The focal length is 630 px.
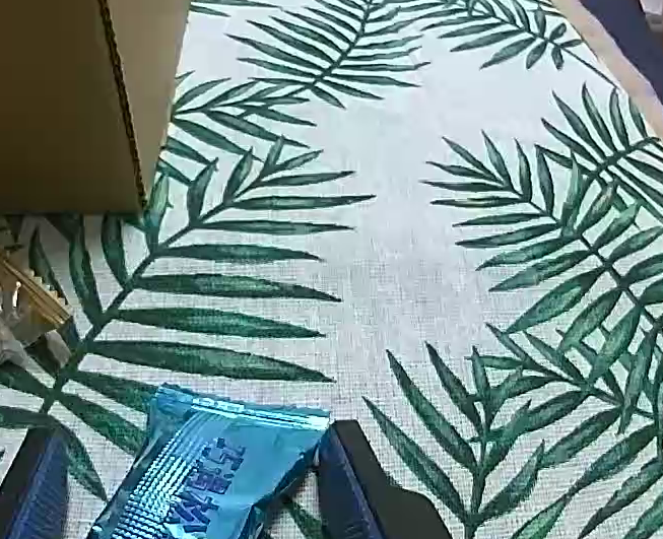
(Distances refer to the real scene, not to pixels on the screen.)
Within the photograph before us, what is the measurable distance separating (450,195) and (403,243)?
2.7 cm

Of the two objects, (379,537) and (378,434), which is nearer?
(379,537)

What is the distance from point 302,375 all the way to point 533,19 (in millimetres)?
222

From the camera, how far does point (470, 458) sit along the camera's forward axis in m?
0.131

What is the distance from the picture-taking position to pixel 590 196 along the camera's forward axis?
7.50 inches

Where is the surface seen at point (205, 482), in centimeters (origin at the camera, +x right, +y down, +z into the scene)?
(-2.2, 4.0, 11.0)

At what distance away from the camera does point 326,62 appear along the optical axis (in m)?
0.233

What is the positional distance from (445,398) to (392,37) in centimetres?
16.7

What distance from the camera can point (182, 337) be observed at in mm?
146

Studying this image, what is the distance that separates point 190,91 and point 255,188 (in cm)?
5.8

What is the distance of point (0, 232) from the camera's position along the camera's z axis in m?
0.164

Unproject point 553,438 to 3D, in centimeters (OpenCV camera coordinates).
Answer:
(5.3, 3.8, 13.5)

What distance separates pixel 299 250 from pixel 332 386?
42 mm

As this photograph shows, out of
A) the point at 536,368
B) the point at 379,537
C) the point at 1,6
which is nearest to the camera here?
the point at 379,537

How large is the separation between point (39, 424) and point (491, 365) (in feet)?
0.351

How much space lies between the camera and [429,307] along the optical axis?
157mm

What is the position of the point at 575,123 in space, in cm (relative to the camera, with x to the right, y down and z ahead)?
(9.3, -5.3, 21.8)

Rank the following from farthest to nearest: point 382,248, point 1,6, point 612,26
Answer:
point 612,26 → point 382,248 → point 1,6

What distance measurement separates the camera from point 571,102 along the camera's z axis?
228mm

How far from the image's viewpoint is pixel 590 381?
0.478 feet

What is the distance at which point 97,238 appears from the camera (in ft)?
0.542

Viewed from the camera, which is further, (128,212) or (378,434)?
(128,212)

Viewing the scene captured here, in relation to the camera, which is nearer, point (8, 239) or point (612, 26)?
point (8, 239)
